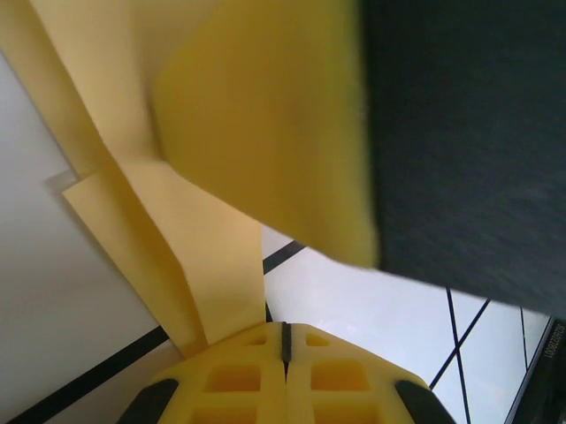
range to the yellow paper at pixel (204, 256) (inches) ... 3
dist the surface at (443, 309) to the yellow paper at pixel (204, 256) (inches) ... 5
distance camera to the surface at (522, 410) (inches) ... 10
the surface at (101, 367) range from camera (inches) ... 3
distance camera to the surface at (443, 309) (inches) ... 7
